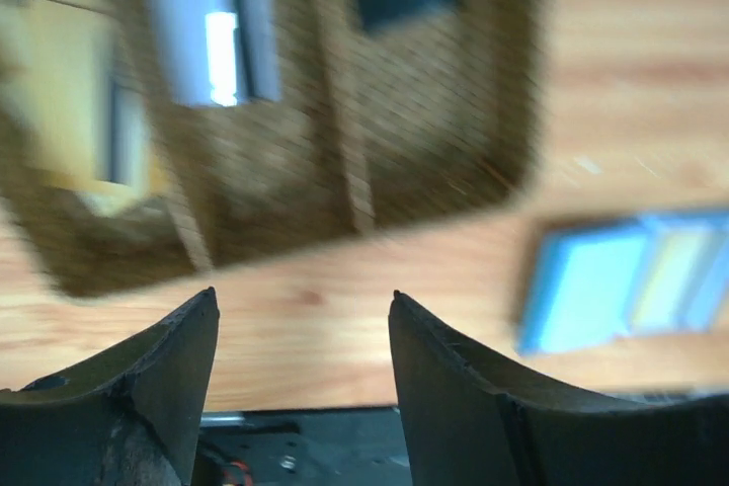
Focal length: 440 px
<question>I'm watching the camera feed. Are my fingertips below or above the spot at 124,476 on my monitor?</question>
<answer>above</answer>
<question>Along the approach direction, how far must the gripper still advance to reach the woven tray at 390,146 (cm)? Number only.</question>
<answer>12.9</answer>
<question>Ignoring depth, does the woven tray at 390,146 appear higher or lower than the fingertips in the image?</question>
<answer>higher</answer>
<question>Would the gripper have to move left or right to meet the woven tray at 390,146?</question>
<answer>right</answer>
